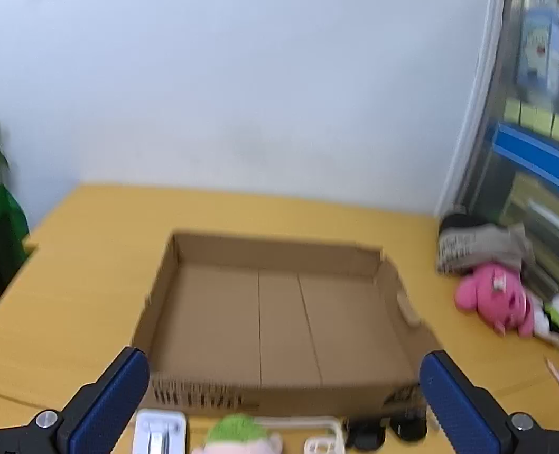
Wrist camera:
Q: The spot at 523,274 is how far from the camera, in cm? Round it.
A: 85 centimetres
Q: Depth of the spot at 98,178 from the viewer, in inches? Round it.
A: 37 inches
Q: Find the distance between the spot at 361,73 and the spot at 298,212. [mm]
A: 475 millimetres
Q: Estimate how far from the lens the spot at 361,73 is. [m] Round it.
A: 0.89 metres
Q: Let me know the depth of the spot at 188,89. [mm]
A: 855 millimetres
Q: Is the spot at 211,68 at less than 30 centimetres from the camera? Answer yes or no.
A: No
